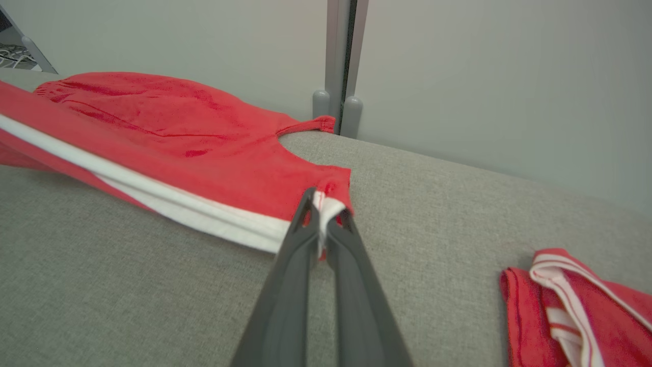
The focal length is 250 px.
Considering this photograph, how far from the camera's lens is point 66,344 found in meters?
0.13

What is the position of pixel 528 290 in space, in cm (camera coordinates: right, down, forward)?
(13.3, 7.2, 15.7)

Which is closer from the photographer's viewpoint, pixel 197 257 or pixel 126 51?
pixel 197 257

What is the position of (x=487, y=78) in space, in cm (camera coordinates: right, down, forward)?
(27.1, -16.9, 40.9)

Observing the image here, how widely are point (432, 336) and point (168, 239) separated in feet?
0.61

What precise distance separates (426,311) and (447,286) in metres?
0.02

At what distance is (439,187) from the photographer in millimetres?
230

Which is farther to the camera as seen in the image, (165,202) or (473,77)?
(473,77)

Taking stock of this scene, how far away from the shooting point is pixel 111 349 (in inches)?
5.18

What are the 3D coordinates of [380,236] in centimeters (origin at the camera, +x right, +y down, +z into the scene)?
(4.2, 4.2, 18.8)

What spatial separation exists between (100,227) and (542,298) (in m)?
0.31

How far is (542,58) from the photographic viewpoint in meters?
0.36

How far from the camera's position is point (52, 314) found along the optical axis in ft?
0.46

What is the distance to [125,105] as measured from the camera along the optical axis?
25.6 centimetres

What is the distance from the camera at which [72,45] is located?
67.8 centimetres

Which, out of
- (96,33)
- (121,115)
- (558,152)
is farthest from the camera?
(96,33)

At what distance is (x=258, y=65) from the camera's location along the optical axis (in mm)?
524

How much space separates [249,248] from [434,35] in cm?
41.7

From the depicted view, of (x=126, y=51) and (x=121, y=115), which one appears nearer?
(x=121, y=115)

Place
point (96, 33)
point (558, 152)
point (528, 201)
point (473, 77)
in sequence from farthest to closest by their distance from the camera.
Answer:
point (96, 33)
point (558, 152)
point (473, 77)
point (528, 201)

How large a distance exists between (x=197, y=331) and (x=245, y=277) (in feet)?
0.13

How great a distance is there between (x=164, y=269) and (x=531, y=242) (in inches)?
10.79

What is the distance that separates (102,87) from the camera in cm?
26.5
